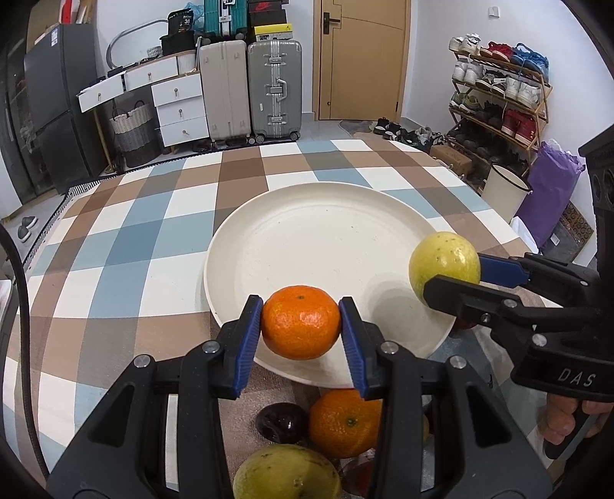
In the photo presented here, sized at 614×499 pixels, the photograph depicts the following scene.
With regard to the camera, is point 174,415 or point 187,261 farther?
point 187,261

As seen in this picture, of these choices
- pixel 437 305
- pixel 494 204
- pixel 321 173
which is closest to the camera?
pixel 437 305

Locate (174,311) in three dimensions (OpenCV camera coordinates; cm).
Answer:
(-9.8, 5.5, 15.9)

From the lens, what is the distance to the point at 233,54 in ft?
3.457

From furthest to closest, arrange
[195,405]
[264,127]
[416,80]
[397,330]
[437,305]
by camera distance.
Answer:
[416,80] > [264,127] > [397,330] > [437,305] > [195,405]

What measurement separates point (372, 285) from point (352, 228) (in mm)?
66

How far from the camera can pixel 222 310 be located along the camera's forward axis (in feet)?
0.454

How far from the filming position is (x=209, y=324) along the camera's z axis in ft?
0.506

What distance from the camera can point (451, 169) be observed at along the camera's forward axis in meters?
1.079

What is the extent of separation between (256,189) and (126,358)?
23.2cm

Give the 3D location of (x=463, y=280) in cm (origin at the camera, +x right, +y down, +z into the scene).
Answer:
(8.9, 2.2, 10.6)

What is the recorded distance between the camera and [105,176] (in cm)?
130.4

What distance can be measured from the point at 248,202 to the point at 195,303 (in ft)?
0.331

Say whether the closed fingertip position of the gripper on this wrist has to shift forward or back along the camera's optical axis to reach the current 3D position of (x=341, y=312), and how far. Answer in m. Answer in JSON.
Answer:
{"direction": "back", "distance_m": 0.019}

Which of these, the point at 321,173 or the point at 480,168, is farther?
the point at 480,168

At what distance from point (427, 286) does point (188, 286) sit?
17.4 cm

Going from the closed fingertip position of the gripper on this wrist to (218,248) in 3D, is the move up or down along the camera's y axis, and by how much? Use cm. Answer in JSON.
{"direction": "up", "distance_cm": 2.9}

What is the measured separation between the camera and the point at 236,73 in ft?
3.774

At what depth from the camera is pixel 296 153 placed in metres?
0.361

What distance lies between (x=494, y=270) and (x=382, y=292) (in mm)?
90

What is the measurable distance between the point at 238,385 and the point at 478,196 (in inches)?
15.71

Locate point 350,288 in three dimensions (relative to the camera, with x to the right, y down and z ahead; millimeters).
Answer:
(39, 37, 176)

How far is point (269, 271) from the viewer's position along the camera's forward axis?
0.616 ft

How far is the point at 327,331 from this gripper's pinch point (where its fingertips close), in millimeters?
33

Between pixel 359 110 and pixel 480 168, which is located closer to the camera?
pixel 480 168

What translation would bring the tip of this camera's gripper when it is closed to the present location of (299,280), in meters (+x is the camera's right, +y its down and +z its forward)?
(0.000, -0.004, 0.051)

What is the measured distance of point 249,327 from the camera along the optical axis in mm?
93
